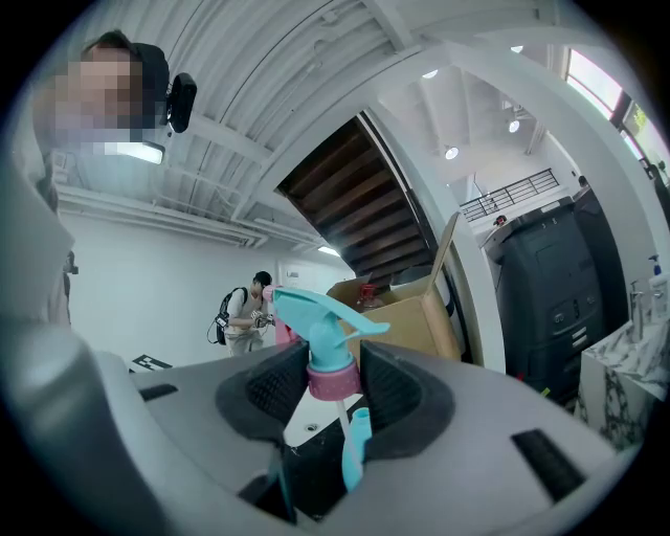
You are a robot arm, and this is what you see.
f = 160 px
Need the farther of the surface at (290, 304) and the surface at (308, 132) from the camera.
surface at (308, 132)

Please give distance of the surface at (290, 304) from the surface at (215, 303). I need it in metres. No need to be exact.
2.6

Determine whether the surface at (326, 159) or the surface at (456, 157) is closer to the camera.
surface at (326, 159)

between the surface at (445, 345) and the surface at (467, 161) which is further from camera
surface at (467, 161)

